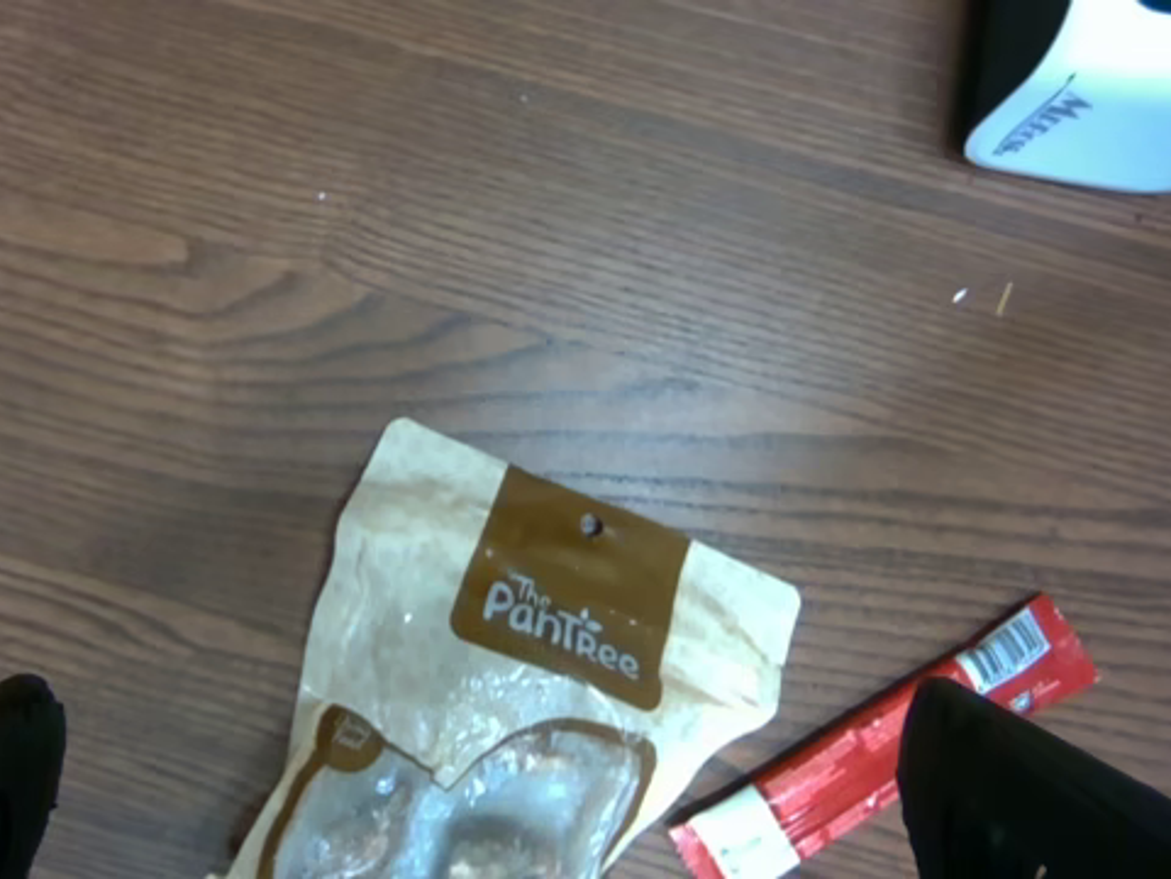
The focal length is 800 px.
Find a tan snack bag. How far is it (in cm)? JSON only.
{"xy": [547, 645], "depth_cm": 24.7}
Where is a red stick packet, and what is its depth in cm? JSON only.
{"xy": [813, 794], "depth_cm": 26.7}
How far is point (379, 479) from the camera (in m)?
0.277
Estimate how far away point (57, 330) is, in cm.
28.0
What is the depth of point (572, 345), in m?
0.286
